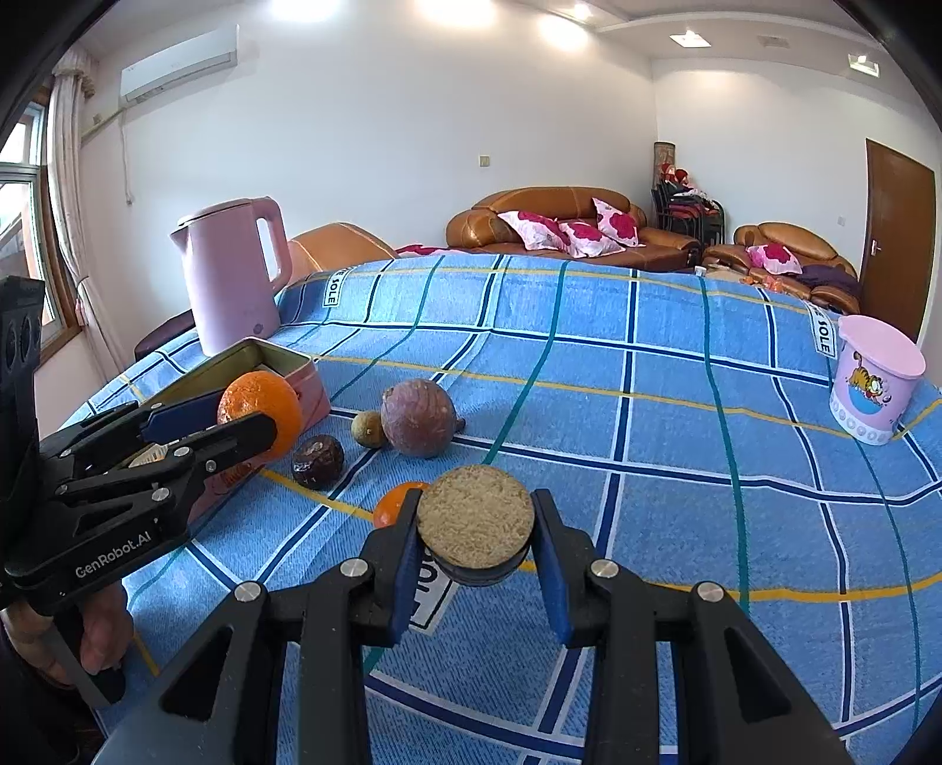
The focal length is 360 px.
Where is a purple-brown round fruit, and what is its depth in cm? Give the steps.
Pixel: (416, 416)
Edges: (410, 380), (428, 458)
Apparent size = √((428 - 410)² + (458 - 380)²) = 80 px
Physical size ≈ 4.8 cm
Distance = focal length × physical size / apparent size = 360 × 4.8 / 80 = 21.6 cm
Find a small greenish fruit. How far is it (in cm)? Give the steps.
Pixel: (367, 428)
Edges: (361, 412), (373, 449)
Apparent size = √((373 - 361)² + (449 - 412)²) = 39 px
Physical size ≈ 2.6 cm
Distance = focal length × physical size / apparent size = 360 × 2.6 / 39 = 24.0 cm
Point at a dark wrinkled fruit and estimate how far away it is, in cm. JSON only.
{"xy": [318, 461], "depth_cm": 20.4}
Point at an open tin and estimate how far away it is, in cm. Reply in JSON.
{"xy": [307, 386], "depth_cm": 25.6}
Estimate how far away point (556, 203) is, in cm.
247.5
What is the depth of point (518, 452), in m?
0.225
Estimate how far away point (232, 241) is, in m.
0.372
